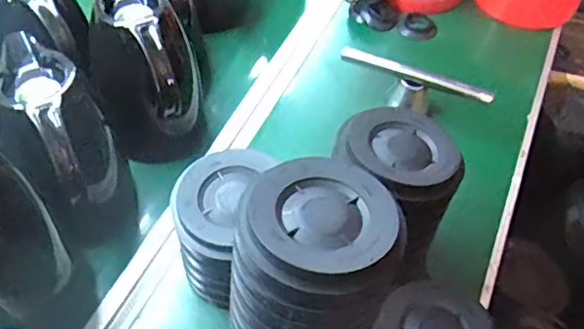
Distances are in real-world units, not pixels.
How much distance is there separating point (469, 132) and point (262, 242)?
46.9cm

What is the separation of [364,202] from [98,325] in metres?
0.335

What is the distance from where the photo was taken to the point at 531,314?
75.9 cm

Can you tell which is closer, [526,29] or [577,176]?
[577,176]

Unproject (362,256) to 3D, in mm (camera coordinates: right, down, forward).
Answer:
(48, 63, 408)

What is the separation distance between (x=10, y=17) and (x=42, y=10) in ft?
0.158

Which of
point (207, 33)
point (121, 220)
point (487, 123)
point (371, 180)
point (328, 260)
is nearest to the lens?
point (328, 260)

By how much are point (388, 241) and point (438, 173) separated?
16.2cm

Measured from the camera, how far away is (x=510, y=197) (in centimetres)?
74.2

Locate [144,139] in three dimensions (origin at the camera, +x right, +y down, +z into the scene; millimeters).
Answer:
(-181, -30, 730)

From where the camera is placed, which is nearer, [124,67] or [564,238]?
[124,67]

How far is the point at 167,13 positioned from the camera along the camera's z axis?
66.0cm

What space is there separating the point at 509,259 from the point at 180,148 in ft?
1.455

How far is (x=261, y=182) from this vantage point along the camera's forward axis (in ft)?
1.458

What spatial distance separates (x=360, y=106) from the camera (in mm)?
837

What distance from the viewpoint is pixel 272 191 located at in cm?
44.2

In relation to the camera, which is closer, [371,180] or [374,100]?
[371,180]

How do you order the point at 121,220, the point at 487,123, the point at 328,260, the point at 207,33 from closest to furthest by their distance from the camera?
the point at 328,260 < the point at 121,220 < the point at 487,123 < the point at 207,33

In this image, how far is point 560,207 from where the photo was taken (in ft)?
2.673

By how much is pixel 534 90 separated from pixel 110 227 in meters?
0.655

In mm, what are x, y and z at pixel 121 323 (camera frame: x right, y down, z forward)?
(-177, 165, 619)

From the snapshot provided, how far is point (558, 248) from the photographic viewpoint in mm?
836

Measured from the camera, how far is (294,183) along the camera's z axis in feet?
1.486
